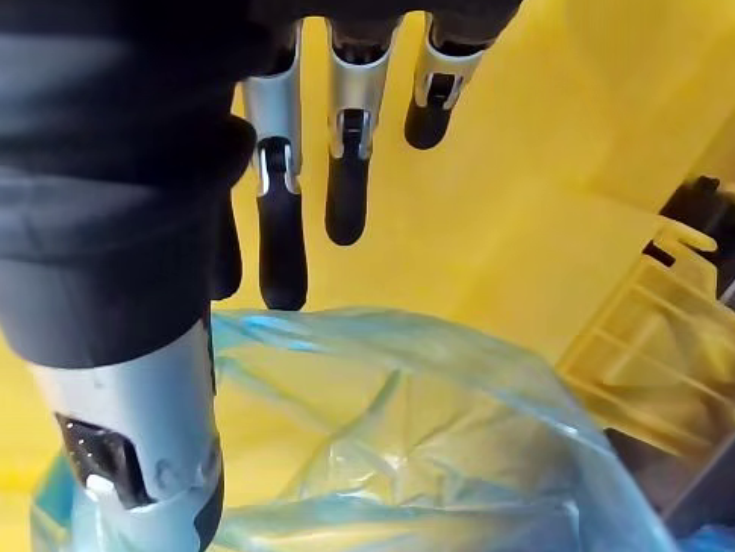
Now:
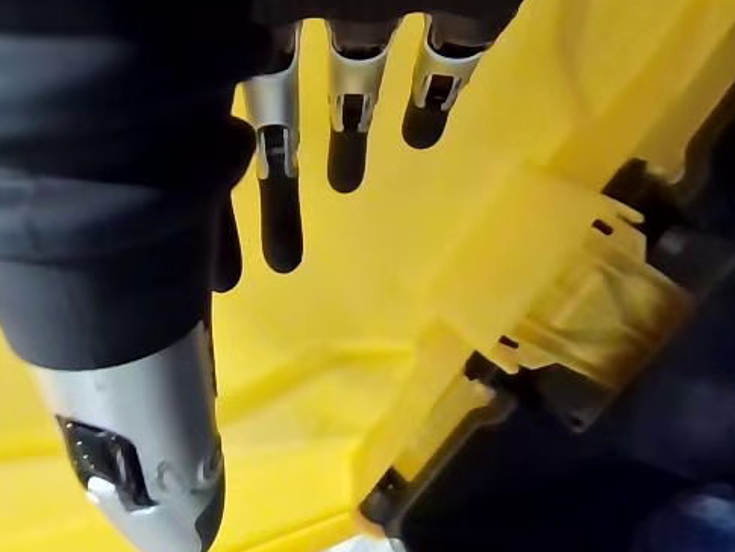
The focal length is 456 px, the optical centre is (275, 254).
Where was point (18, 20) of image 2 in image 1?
on the gripper
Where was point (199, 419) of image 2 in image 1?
on the gripper
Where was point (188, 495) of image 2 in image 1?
on the gripper
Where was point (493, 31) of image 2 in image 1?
on the gripper
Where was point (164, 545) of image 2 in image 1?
on the gripper
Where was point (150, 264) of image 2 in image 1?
on the gripper
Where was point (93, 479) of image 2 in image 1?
on the gripper
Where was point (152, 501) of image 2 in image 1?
on the gripper
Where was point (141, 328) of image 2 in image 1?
on the gripper
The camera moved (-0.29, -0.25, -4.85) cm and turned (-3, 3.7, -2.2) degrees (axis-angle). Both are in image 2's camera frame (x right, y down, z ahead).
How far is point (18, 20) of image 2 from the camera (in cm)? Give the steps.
In image 1: it moves with the camera, so can't triangulate
Estimated depth ≈ 4.1 cm
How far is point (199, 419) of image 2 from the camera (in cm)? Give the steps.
In image 1: it moves with the camera, so can't triangulate
Estimated depth ≈ 7.6 cm
